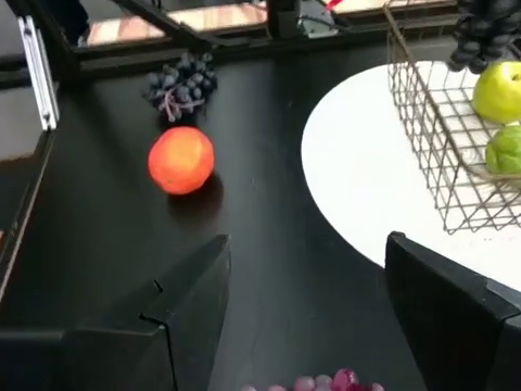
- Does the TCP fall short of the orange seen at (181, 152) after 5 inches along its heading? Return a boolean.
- true
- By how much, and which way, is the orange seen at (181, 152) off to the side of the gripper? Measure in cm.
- Probably 11.7 centimeters to the left.
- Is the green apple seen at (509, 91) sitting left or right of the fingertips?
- Going by the photo, right.
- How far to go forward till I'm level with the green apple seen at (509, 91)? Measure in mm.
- Roughly 327 millimeters.
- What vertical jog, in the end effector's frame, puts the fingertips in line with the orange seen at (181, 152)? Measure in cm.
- Move 3.6 centimeters down.
